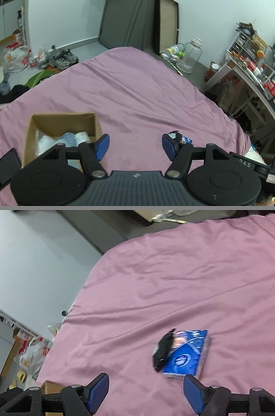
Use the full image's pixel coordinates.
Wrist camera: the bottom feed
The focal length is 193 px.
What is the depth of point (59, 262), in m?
1.396
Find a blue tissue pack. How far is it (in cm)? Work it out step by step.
Position in the image: (188, 354)
Endpoints: (171, 347), (205, 358)
Size in the image = √((205 - 171)² + (358 - 347)²) = 36 px
Physical size ≈ 4.9 cm
Depth = focal length · physical size / size in the image = 193 · 4.9 / 36 = 26.3 cm
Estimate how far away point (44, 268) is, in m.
1.312
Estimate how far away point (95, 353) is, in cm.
39.9
